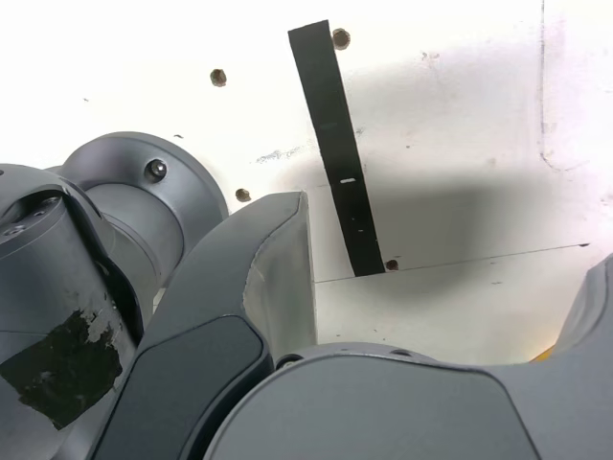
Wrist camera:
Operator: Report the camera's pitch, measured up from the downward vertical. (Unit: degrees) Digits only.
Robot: 32
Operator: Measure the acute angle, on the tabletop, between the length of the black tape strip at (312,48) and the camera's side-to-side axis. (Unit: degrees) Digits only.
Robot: 74
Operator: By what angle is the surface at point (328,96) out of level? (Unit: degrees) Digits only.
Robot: 0
